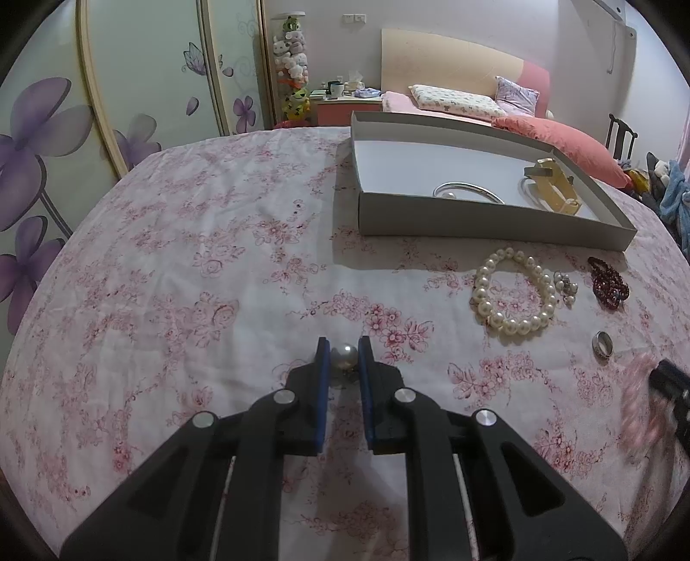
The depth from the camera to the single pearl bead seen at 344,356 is 11.9 centimeters.
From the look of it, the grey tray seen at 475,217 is 16.1 centimeters from the camera.
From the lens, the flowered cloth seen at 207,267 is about 16.4 centimeters away.
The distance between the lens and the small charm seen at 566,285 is 14.6 centimeters.
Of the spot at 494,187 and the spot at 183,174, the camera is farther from the spot at 183,174.
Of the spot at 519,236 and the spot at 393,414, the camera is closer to the spot at 393,414.
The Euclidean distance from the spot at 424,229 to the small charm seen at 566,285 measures 12.0 centimeters.
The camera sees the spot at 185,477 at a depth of 4.2 centimeters.
